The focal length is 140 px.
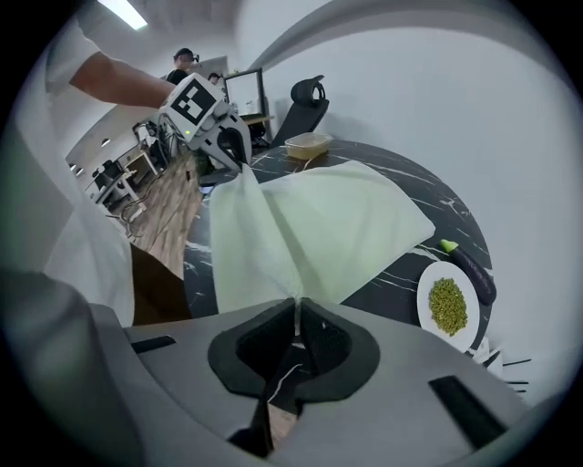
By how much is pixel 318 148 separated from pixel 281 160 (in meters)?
0.129

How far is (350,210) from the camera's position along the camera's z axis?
0.256 metres

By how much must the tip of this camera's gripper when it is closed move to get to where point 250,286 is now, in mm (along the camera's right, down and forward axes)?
(-51, 17, 57)

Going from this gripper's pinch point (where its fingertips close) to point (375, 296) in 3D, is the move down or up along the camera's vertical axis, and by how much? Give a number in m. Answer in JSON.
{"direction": "down", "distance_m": 0.034}

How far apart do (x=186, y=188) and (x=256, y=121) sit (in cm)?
147.7

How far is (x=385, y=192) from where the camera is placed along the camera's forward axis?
286 mm

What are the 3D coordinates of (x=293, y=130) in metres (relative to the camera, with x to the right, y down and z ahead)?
(-0.016, -0.575, 0.680)

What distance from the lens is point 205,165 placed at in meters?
1.481

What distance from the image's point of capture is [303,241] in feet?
0.724

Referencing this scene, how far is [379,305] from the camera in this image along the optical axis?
15.3 centimetres

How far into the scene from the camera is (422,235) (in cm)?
21.0

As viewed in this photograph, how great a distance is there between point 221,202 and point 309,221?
0.205 meters

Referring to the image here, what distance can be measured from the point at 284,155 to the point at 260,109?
106.5 centimetres

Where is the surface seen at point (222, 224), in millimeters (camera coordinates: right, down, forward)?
(-137, -13, 238)

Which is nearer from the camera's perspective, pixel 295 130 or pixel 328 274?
pixel 328 274

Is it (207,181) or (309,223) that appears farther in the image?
(207,181)

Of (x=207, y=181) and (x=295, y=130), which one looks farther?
(x=295, y=130)

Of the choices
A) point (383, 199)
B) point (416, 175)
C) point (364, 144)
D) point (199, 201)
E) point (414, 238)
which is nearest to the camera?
point (414, 238)

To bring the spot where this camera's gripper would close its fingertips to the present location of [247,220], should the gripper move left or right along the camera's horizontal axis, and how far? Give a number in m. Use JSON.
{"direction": "left", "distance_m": 0.079}

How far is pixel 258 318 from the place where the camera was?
0.075 meters

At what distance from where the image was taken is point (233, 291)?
162 mm

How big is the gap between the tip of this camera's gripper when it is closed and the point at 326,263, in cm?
10.3

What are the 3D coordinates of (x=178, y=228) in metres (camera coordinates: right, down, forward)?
(-1.287, -0.037, 1.224)

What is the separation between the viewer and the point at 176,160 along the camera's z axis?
258.0 cm

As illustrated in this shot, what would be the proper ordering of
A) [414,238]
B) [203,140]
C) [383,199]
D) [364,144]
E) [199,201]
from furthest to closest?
[199,201] → [364,144] → [383,199] → [414,238] → [203,140]

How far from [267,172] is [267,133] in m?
2.504

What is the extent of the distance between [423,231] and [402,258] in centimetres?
9.5
